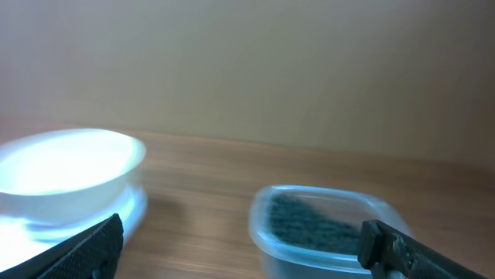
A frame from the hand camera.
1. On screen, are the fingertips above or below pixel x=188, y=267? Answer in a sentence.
The fingertips appear above pixel x=188, y=267 in the image.
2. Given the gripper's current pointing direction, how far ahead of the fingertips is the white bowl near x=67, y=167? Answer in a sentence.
Counting only the direction the gripper points, the white bowl near x=67, y=167 is ahead of the jaw tips by 25.2 cm.
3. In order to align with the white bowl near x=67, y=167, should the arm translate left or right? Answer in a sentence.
Aligning the TCP with the white bowl near x=67, y=167 requires a shift to the left.
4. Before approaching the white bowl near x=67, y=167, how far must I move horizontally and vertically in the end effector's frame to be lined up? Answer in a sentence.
In the gripper's frame, pointing the fingers straight at the white bowl near x=67, y=167 calls for a shift of 27.1 cm left and 12.5 cm down.
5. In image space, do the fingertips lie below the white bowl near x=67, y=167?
Yes.
